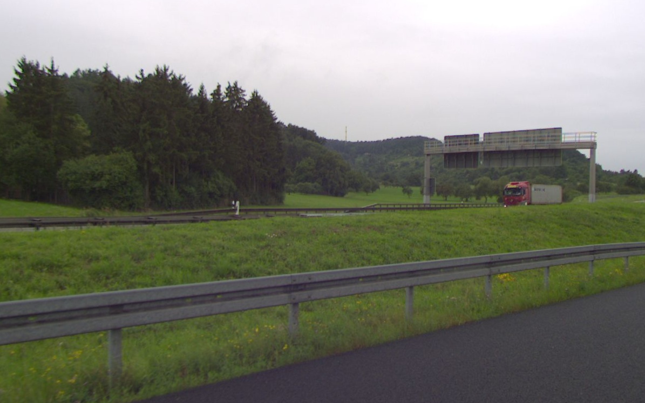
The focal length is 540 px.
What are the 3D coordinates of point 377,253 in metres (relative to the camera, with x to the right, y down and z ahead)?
(1.27, 1.17, 12.52)

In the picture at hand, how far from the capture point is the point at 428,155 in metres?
68.7

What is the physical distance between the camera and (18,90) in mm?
63892

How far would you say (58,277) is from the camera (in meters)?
7.95

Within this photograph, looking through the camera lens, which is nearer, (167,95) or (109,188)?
(109,188)

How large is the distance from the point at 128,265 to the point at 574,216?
21229 mm

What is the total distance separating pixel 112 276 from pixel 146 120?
55239 mm

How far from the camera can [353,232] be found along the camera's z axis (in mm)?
14276

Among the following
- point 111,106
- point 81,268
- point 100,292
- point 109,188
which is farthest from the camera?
point 111,106

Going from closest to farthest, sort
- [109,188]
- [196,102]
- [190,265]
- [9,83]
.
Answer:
[190,265] < [109,188] < [9,83] < [196,102]

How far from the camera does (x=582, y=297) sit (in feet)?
29.8

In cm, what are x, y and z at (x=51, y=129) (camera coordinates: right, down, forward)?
(-3178, -815, 6165)

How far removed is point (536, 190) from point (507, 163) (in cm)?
1155

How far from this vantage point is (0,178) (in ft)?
195

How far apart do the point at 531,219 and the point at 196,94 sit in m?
62.8

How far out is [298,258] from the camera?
35.9 feet

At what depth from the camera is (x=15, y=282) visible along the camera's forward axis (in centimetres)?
751

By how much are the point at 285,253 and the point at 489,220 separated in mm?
11313

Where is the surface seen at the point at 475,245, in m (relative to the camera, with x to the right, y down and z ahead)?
(4.24, 1.19, 15.05)

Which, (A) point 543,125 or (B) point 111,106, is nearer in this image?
(A) point 543,125

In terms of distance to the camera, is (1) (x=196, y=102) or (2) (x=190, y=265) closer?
(2) (x=190, y=265)

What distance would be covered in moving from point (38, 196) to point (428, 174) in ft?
158

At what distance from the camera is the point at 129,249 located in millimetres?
9632
